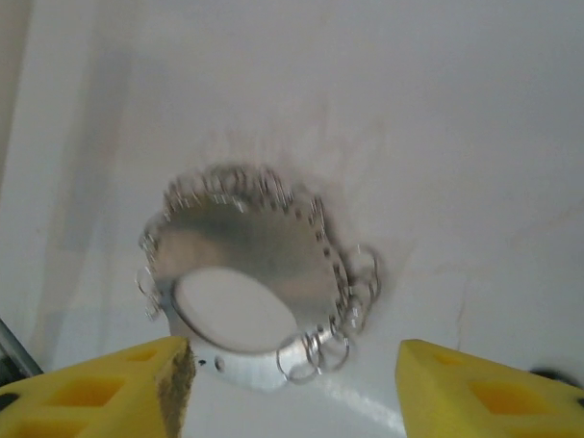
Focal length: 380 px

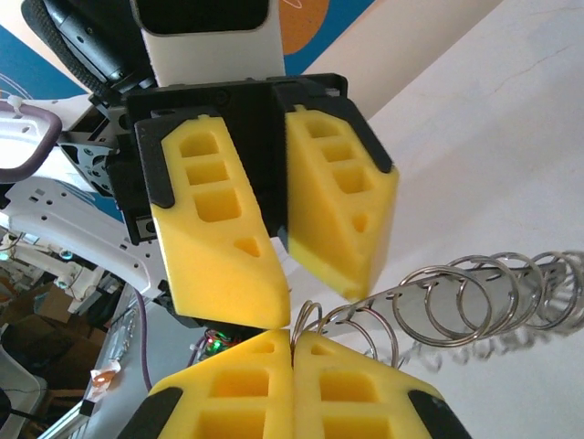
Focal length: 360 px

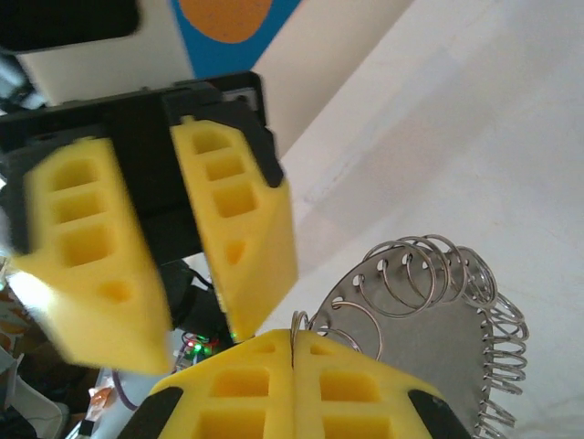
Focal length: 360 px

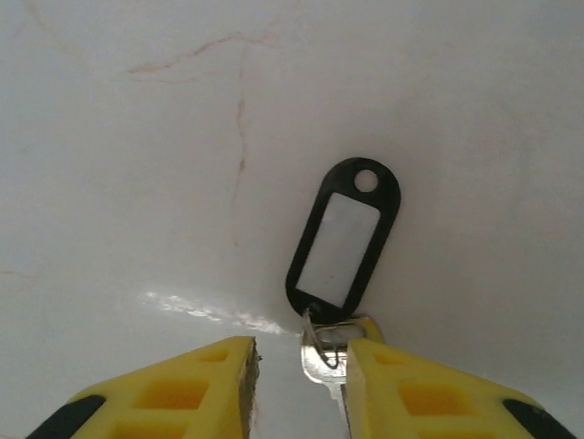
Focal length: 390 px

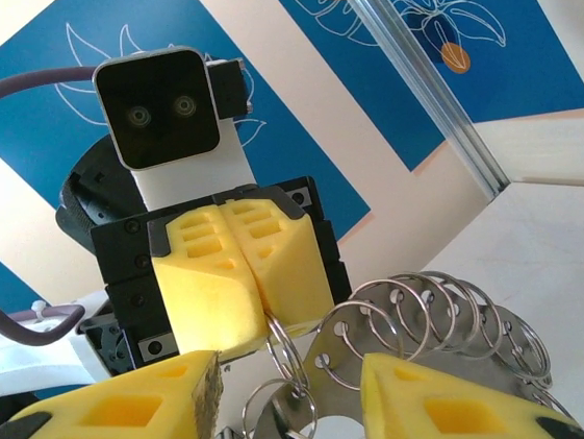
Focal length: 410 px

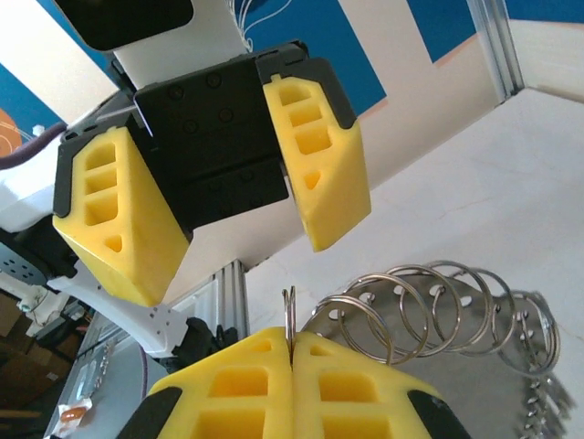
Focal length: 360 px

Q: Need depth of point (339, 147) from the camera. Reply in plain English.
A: 4.2 inches or so.
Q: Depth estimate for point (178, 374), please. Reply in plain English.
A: Somewhere near 2.7 inches.
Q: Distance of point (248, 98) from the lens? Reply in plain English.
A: 5.8 inches.
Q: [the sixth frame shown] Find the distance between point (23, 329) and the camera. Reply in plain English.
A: It's roughly 95.1 inches from the lens.
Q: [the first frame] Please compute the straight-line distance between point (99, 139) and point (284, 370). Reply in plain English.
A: I get 11.9 inches.
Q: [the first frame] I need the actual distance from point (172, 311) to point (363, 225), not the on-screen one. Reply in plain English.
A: 6.5 inches or so.
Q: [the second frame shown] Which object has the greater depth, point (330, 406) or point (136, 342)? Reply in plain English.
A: I think point (136, 342).
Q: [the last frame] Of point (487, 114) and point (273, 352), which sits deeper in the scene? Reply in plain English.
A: The farther one is point (487, 114).
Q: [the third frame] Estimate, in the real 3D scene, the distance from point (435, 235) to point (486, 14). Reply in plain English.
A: Straight line: 11.3 inches.
